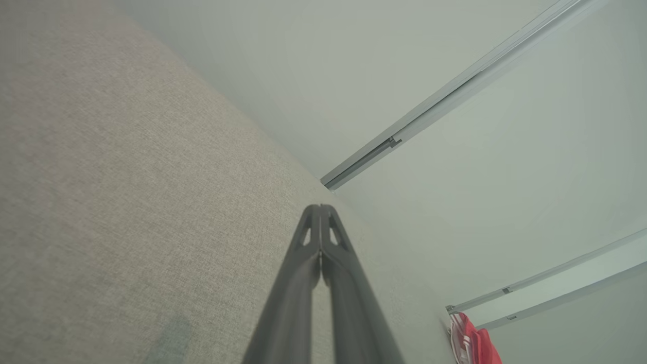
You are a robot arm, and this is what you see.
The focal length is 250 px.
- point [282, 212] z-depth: 11.3in
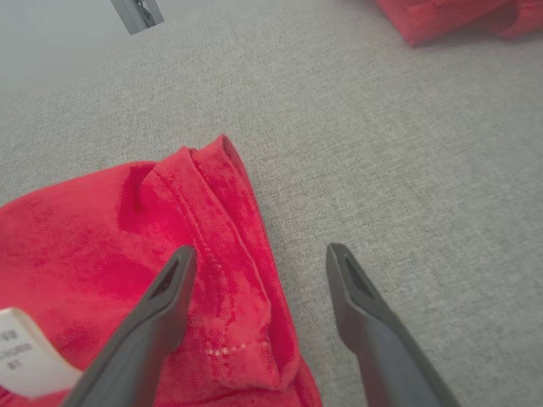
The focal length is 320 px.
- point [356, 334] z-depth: 3.0in
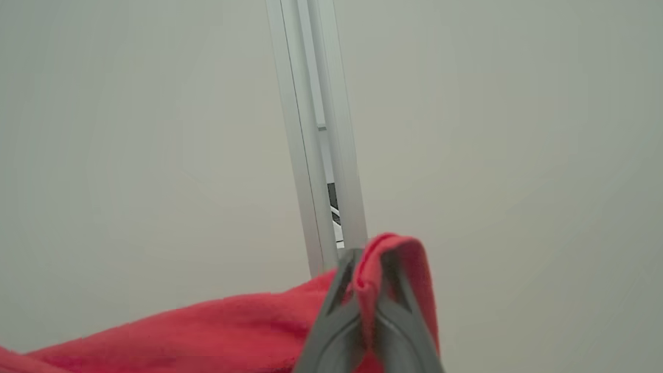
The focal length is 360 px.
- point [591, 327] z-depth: 14.3in
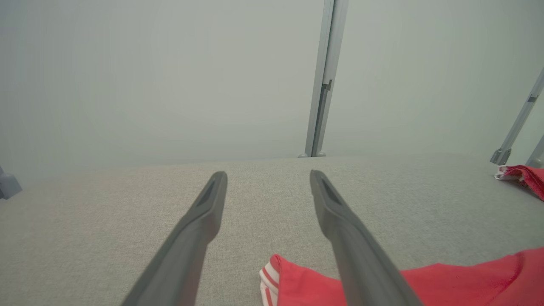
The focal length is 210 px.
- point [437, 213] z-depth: 11.4in
